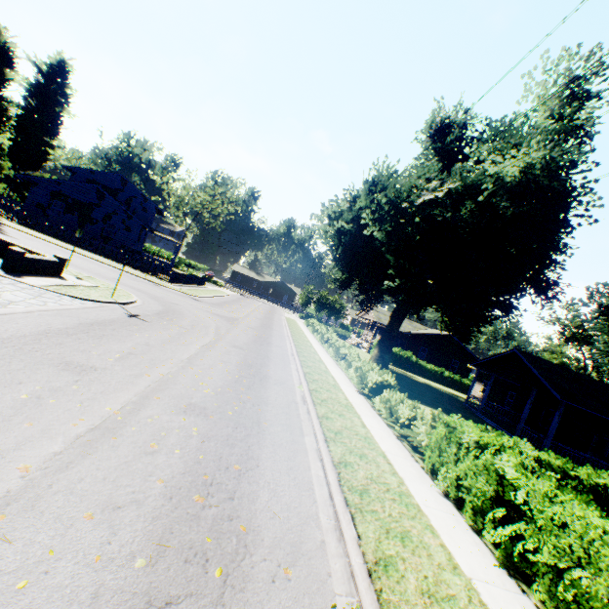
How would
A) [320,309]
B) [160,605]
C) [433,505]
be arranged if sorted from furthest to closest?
[320,309], [433,505], [160,605]

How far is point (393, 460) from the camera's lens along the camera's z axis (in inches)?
339

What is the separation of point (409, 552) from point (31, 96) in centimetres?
7290

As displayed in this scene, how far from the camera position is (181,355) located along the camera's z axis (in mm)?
10480

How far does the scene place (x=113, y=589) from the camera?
9.72ft

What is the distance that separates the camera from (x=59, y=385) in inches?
234

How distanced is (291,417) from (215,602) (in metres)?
5.86

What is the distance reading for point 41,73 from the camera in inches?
1900

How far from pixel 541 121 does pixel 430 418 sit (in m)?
20.0

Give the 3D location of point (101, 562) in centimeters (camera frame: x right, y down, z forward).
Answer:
(-205, 262, 316)

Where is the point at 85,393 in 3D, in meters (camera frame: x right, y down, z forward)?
(-4.22, 1.73, 6.01)

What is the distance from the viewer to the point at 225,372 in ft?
35.0

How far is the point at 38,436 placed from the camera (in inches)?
176

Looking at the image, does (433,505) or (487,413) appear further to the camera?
(487,413)

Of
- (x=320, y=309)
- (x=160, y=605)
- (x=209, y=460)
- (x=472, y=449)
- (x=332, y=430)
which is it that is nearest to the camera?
(x=160, y=605)

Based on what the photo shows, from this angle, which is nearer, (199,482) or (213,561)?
(213,561)

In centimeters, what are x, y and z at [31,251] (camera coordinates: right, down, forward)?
(-1259, -245, 1439)

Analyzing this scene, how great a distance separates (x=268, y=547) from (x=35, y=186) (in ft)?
136

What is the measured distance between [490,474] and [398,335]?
41.4 meters

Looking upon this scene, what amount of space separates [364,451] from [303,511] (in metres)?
3.65

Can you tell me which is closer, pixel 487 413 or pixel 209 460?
pixel 209 460

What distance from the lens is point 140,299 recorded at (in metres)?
17.2

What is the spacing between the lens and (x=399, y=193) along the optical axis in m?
20.0
